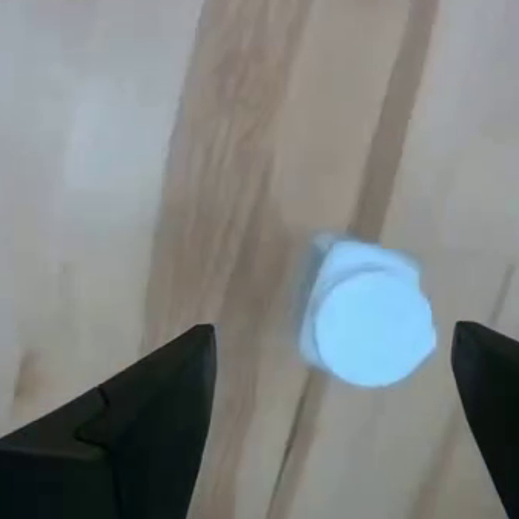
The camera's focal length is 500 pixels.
how far to the white bottle from the fingertips
Answer in centimeters. Number only. 4.9
